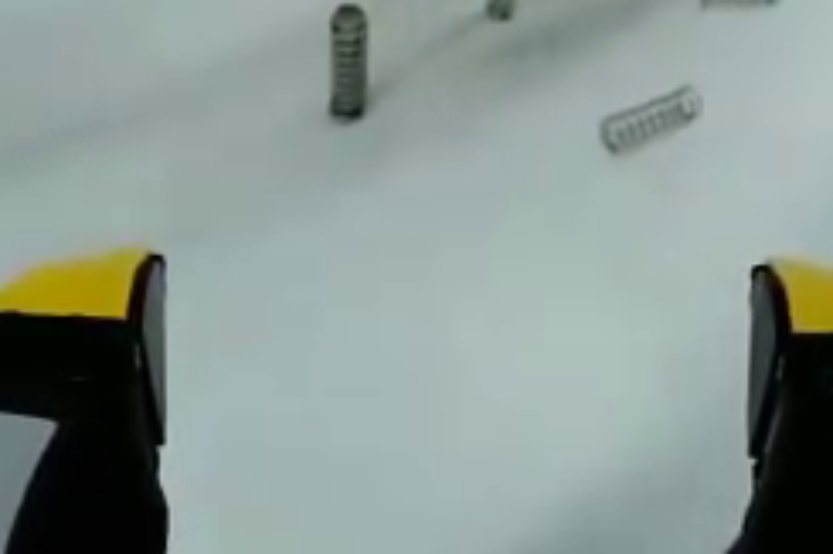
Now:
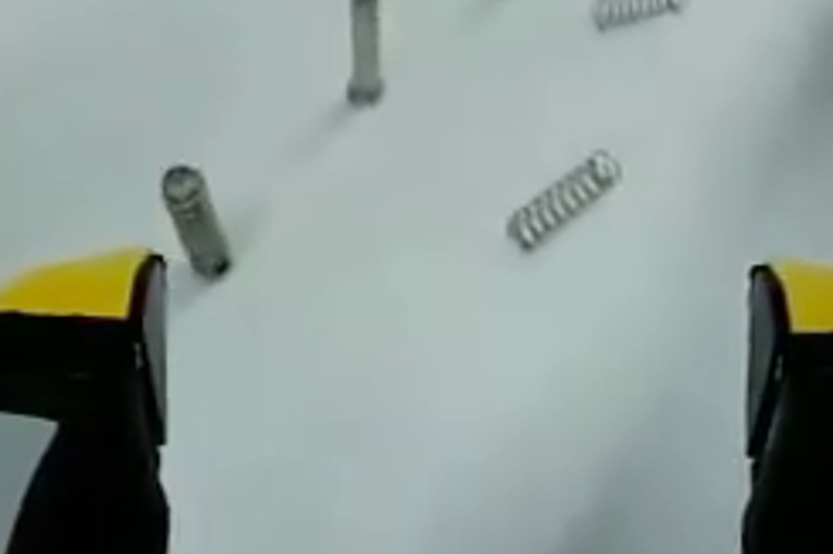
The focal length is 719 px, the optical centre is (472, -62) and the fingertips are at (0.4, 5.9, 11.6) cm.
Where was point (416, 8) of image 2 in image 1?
out of view
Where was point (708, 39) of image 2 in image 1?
[796, 27]
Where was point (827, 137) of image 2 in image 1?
out of view
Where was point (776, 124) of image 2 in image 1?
out of view
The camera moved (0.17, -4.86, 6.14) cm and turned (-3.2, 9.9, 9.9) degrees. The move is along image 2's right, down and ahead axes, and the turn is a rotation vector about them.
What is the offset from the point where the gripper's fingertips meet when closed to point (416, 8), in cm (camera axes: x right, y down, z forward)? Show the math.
In image 1: out of view, so can't triangulate
Estimated depth: about 35.7 cm
Right of the camera = (x - centre x) * depth / focal length = (416 - 472) * 35.7 / 719 = -2.8 cm
Down from the camera = (y - centre y) * depth / focal length = (8 - (-62)) * 35.7 / 719 = 3.5 cm
From the fingertips = (right, down, depth) - fingertips = (-2.8, 3.5, 35.7) - (0.4, 5.9, 11.6) = (-3.2, -2.4, 24.1) cm
Would closing now pinch that exact spot? no
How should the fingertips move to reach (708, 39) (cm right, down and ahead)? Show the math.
In image 1: (796, 27)
Lens distortion: noticeable, but triangulation still works here
With the camera's turn undone = (796, 27) rotated by (3.2, -9.9, -9.9) degrees = (662, -61)
Disparity in y = -61 - 39 = -100 px
Pixels from centre = -61 - (-62) = 1 px
Depth = (focal length * move down - pixels from centre * move ahead) / disparity = (719 * (-4.86) - 1 * 6.14) / (-100) = (-3494.34 - 6.14) / (-100) = -3500.48 / (-100) = 35.0 cm
Right of the camera: about 12.0 cm
Down from the camera: about 5.1 cm
From the fingertips = (right, down, depth) - fingertips = (12.0, 5.1, 35.0) - (0.4, 5.9, 11.6) = (11.6, -0.8, 23.4) cm
Would closing now pinch that exact spot? no
